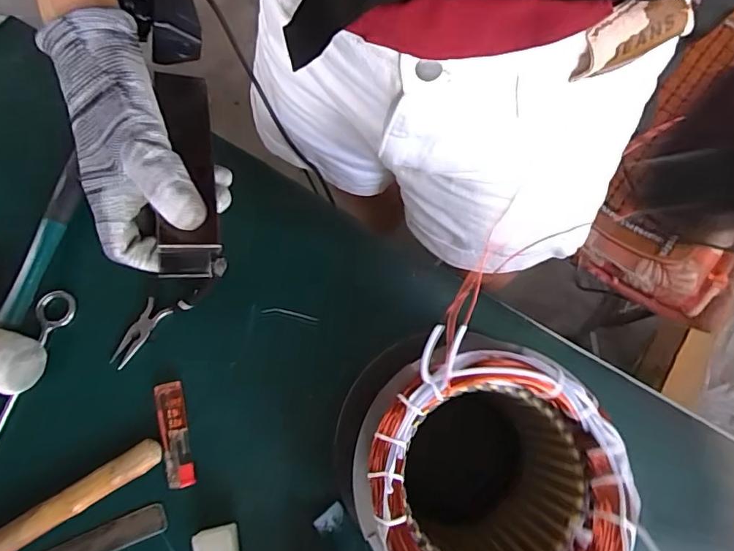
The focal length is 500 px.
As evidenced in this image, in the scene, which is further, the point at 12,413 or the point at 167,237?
the point at 12,413

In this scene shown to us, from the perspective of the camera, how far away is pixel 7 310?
1.354 ft

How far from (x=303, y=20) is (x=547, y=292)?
1046 mm

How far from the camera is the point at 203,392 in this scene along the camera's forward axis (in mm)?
434

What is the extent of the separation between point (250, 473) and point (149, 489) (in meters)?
0.081

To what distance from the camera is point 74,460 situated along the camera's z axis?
0.404 metres

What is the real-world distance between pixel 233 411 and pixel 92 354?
13.3 centimetres

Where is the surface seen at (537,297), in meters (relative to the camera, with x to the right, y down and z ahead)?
(0.423, 0.053, 1.231)

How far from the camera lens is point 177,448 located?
0.413 meters

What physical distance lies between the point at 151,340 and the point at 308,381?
0.144 m

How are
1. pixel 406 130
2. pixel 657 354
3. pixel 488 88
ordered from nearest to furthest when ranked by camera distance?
pixel 488 88 → pixel 406 130 → pixel 657 354

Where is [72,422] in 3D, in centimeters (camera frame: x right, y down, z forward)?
(-24.5, 12.2, 41.2)

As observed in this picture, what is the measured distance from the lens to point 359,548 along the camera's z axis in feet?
1.331

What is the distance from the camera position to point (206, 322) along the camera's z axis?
1.467 ft

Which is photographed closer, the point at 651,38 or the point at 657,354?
the point at 651,38

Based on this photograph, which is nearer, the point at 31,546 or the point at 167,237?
the point at 167,237

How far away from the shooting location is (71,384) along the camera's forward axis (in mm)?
426

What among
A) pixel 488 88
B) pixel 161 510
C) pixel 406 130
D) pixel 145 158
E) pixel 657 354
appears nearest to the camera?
pixel 145 158

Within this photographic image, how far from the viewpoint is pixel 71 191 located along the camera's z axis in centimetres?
44.7

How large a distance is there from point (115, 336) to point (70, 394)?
58mm

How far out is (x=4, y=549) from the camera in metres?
0.383

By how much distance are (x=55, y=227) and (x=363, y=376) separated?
0.302 metres

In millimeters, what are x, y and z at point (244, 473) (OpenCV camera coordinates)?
(-103, 167, 419)
